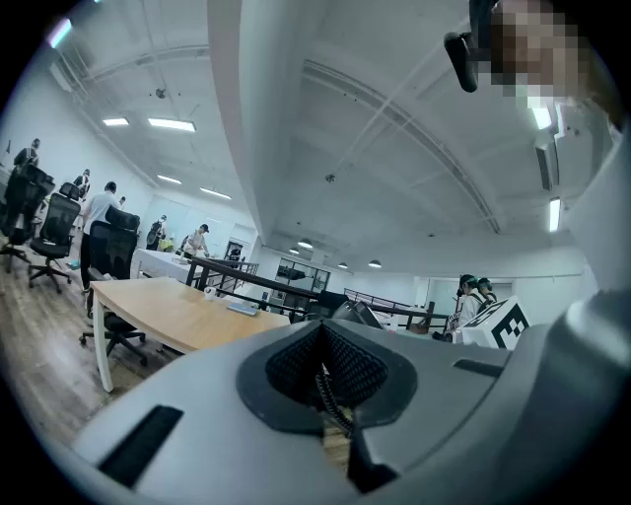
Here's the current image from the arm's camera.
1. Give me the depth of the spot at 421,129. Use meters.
~1.435 m
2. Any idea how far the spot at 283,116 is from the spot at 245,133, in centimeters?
~105.9 cm
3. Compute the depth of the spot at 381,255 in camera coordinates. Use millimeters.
~6001 mm
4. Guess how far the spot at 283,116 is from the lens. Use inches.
~66.4 in
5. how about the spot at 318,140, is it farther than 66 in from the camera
Yes
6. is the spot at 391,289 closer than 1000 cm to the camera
Yes
